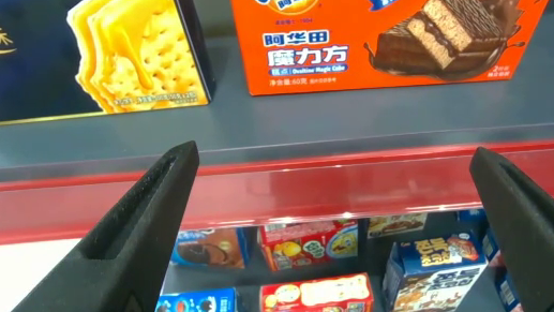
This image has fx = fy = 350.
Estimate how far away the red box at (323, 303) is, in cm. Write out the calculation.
Physical span ≈ 13.9 cm
Endpoints: (262, 311), (372, 297)
Span in pixels = √((372 - 262)² + (311 - 297)²) = 111 px
Distance from the camera = focal length × physical span / span in pixels = 350 × 13.9 / 111 = 43.8 cm
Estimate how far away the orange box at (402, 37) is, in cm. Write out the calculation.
Physical span ≈ 17.0 cm
Endpoints: (238, 37), (529, 37)
Span in pixels = 529 - 238 = 291 px
Distance from the camera = focal length × physical span / span in pixels = 350 × 17.0 / 291 = 20.4 cm
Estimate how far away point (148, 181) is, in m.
0.102
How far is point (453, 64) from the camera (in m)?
0.219
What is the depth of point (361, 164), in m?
0.193
